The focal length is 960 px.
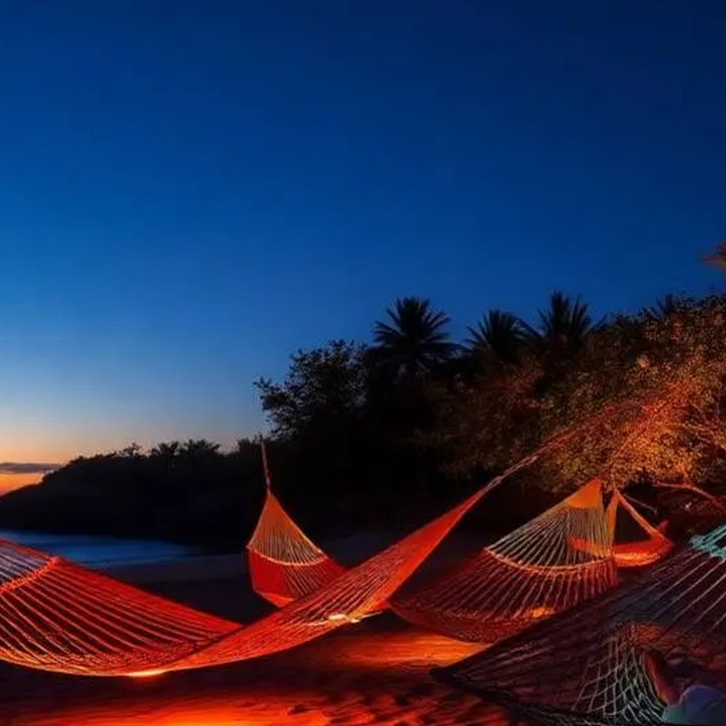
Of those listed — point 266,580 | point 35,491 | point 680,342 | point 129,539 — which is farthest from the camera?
point 35,491

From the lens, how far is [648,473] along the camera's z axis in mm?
6901

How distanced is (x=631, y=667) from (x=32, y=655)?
182 centimetres

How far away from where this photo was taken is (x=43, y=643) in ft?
11.2

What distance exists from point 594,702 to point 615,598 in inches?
32.3

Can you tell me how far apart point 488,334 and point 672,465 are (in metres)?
11.8

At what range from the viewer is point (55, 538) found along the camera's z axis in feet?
75.1

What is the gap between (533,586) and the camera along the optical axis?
4779mm

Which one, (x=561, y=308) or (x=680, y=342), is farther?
(x=561, y=308)

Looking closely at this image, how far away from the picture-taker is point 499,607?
15.0ft

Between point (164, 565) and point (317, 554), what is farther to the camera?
point (164, 565)

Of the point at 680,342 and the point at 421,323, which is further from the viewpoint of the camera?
the point at 421,323

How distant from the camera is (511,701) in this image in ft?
5.72

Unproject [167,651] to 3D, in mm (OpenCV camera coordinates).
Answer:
(-581, 858, 2813)

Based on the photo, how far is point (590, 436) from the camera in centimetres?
685

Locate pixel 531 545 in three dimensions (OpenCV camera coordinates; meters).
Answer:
(0.87, 0.94, 4.83)

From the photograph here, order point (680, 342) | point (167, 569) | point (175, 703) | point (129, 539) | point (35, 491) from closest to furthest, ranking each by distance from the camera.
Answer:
point (175, 703) < point (680, 342) < point (167, 569) < point (129, 539) < point (35, 491)

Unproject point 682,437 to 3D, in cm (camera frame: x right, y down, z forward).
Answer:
(230, 54, 675)

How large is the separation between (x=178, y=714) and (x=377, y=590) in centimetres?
80

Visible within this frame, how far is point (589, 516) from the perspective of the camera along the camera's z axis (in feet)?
15.8

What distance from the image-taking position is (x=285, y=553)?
5.38 meters

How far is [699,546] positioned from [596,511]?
2805mm

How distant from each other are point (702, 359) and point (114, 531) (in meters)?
22.0
